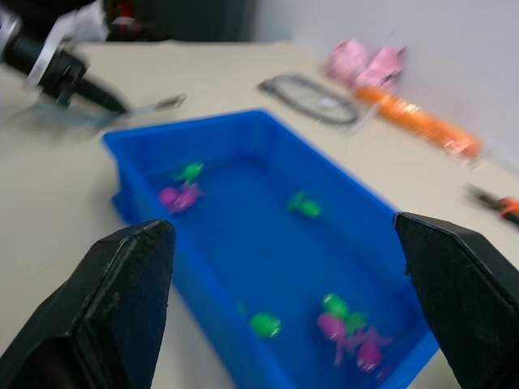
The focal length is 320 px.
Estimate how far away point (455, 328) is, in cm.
7.0
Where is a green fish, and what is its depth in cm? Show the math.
Location: (306, 207)
Endpoints: (290, 198), (320, 208)
Apparent span = √((320 - 290)² + (208 - 198)²) = 32 px
Actual span ≈ 3.6 cm
Depth = focal length · actual span / apparent span = 320 · 3.6 / 32 = 36.0 cm
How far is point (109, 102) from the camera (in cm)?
40.1
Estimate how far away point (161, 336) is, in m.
0.085
